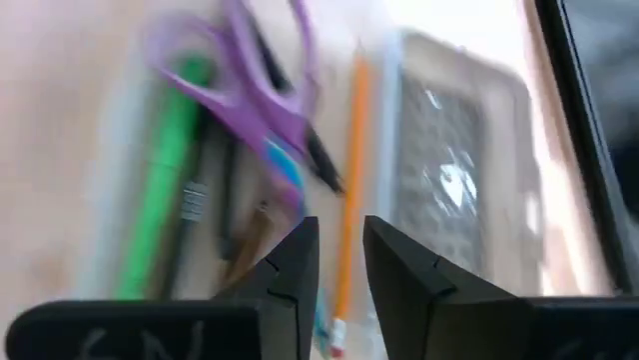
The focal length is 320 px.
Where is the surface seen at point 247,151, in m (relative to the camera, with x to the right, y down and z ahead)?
(-0.039, -0.015, 0.178)

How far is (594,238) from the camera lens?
0.326 meters

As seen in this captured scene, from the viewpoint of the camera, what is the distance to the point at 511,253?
0.240 metres

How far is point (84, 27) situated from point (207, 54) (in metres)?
0.058

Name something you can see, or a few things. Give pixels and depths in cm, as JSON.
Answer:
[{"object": "dotted grey lid", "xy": [450, 171], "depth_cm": 24.6}, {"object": "purple scissors", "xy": [262, 95], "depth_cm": 15.3}, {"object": "orange pencil", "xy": [351, 171], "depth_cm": 21.1}, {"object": "green pen", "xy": [164, 171], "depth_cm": 15.5}]

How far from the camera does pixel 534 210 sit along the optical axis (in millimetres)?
260

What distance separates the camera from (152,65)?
0.169 m

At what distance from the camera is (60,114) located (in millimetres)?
149

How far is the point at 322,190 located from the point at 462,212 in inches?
4.60

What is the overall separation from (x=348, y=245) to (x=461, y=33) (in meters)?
0.216

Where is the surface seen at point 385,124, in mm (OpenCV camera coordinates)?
(47, -38, 228)

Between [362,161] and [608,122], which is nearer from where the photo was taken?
[362,161]

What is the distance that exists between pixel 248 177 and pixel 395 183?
103mm

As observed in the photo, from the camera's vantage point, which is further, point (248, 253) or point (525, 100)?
point (525, 100)

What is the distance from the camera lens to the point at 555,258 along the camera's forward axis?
0.292 m

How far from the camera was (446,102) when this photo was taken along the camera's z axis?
256mm

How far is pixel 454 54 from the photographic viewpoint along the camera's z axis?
0.268 m

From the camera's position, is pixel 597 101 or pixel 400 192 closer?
pixel 400 192
